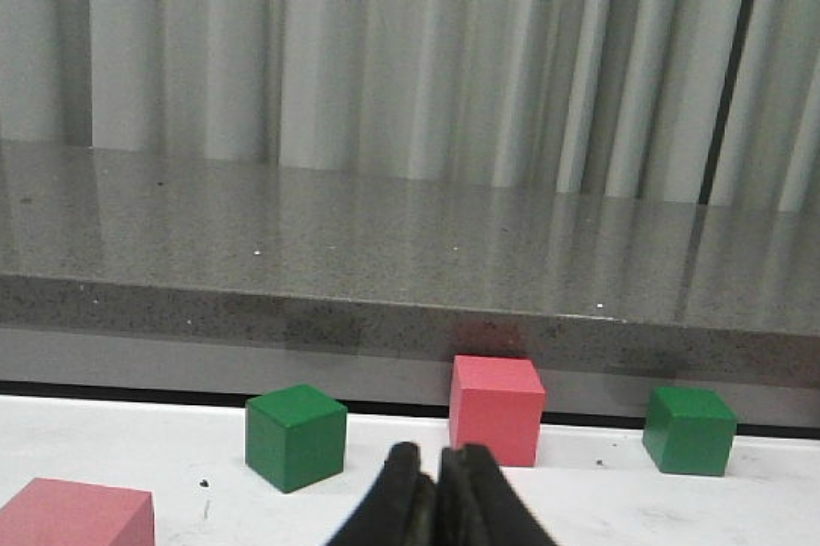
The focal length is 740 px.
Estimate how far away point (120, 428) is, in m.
0.538
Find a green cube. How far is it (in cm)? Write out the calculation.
Location: (292, 424)
Edge pixels: (293, 491), (298, 387)
Apparent size = √((298 - 293)² + (491 - 387)²) = 104 px
Real size ≈ 7.0 cm
Distance from the camera = focal length × real size / apparent size = 740 × 7.0 / 104 = 49.8 cm
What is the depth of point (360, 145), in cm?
117.9
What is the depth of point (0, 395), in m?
0.567
